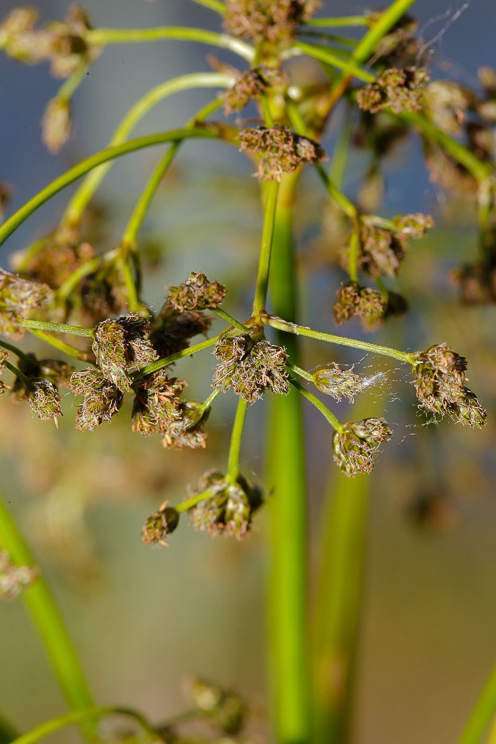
**Question:** The dried floret located at x=278, y=150: how long (centimeters)?
**Answer:** 1.0 cm.

